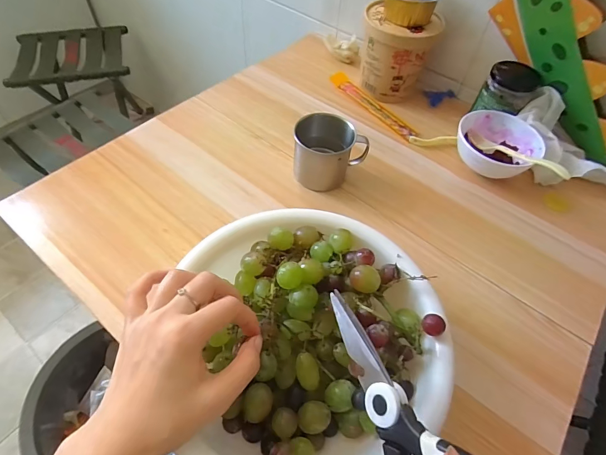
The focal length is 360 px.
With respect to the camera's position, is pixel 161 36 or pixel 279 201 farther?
pixel 161 36

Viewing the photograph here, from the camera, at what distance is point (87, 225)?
1.325 feet

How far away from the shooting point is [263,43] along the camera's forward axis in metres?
0.852

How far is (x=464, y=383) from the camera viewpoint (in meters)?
0.344

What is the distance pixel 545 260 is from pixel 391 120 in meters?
0.282

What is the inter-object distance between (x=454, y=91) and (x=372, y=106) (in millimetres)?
146

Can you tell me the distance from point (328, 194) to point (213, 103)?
0.776ft

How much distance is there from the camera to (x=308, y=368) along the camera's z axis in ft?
0.960

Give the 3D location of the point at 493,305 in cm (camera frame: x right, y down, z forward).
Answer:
(20.7, 8.5, 39.3)

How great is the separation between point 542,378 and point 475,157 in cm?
27.2

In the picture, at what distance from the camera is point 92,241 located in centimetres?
39.4

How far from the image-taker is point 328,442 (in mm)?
288

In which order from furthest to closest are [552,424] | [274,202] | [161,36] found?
[161,36]
[274,202]
[552,424]

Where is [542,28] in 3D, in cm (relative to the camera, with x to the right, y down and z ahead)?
(30.4, -25.3, 45.8)

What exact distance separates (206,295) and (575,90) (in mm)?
531

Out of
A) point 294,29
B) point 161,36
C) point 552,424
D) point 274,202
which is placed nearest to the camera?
point 552,424

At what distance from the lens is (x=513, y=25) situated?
48.5 centimetres

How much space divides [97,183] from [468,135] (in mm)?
493

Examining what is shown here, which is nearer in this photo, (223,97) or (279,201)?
(279,201)

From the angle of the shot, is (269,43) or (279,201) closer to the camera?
(279,201)

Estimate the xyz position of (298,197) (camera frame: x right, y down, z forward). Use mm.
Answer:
(-6, -38, 460)

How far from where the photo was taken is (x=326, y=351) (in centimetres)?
30.4

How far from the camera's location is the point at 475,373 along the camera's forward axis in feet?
1.153
